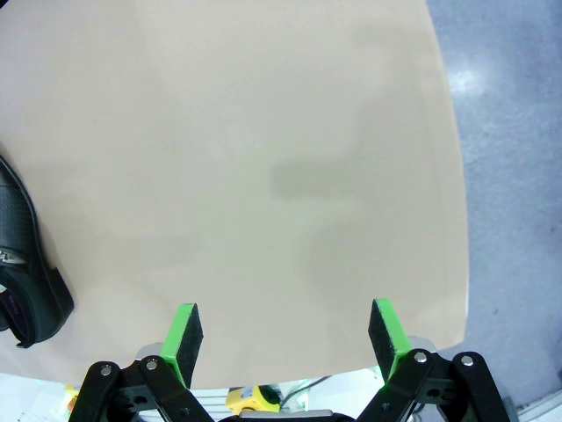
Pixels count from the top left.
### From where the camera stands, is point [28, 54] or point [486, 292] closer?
point [28, 54]

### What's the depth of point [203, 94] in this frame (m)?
0.260

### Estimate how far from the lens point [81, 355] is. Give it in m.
0.414

